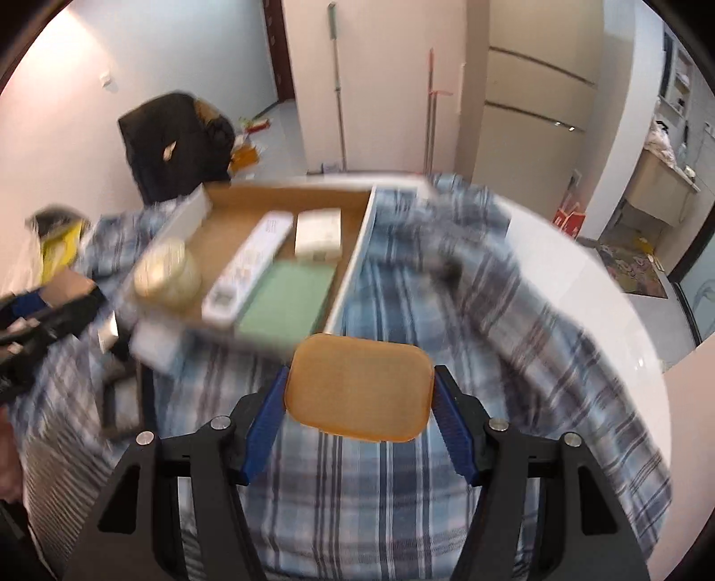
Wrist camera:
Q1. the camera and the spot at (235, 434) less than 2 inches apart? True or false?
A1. False

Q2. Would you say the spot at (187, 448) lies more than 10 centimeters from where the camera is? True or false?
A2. False

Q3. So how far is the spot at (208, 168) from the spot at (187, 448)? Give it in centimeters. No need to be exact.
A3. 155

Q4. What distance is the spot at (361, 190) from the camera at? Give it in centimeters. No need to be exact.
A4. 27

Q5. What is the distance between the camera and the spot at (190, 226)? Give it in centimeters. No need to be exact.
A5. 30

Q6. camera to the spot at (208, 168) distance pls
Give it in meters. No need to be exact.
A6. 1.20

